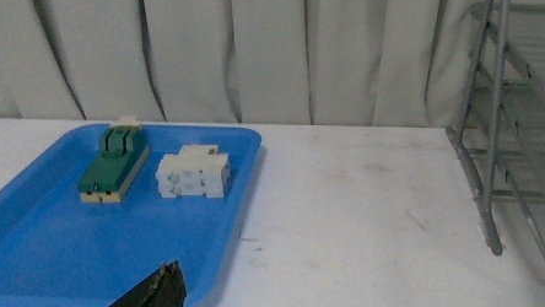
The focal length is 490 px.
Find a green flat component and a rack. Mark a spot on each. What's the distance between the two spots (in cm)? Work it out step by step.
Green flat component: pixel (113, 166), depth ≈ 58.9 cm
Rack: pixel (496, 111), depth ≈ 52.1 cm
Gap across the image ≈ 44.2 cm
Depth gap = 58.9 - 52.1 = 6.8 cm
Total distance = √(gap across the image² + depth gap²) = √(44.2² + 6.8²) = 44.7 cm
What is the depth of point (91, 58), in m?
0.694
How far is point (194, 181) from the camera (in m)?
0.573
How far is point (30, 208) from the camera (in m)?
0.563
